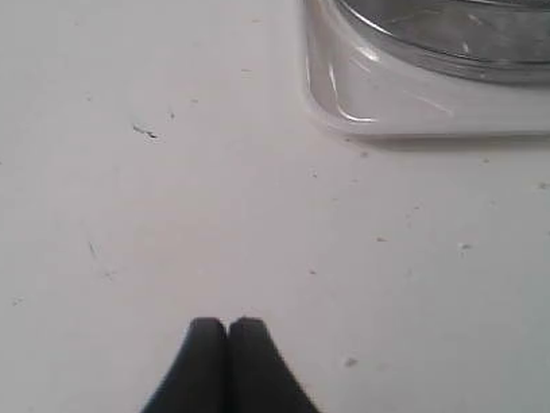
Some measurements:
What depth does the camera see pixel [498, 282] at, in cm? approximately 25.8 cm
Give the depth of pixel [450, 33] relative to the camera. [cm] approximately 30.8 cm
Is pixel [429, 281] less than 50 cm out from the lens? yes
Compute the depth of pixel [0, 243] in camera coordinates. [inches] approximately 10.5 in
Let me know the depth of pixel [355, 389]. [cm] approximately 22.8 cm
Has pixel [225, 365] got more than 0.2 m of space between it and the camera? no
